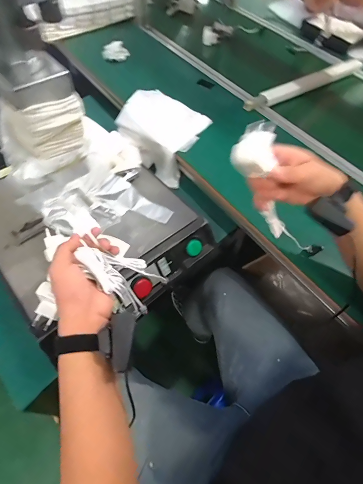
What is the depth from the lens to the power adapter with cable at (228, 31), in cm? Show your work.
Edges: (202, 43), (262, 27)
Actual size parallel to the image plane ≈ 23.5 cm
Size in the image = sqrt((262 - 202)^2 + (43 - 27)^2) = 62 px
Focal length ≈ 290 px
Depth = focal length * actual size / size in the image = 290 * 23.5 / 62 = 109.9 cm
